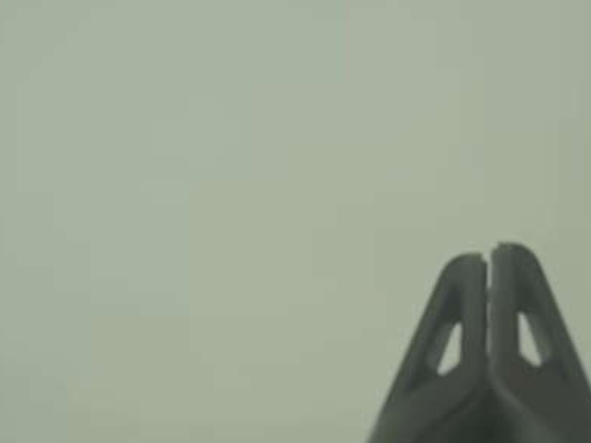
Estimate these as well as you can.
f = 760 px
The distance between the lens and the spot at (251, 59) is 722 millimetres.
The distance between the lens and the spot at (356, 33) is 699 millimetres.
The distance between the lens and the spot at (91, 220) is 827 millimetres.
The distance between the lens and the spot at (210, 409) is 943 millimetres.
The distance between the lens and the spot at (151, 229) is 826 millimetres.
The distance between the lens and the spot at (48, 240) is 844 millimetres.
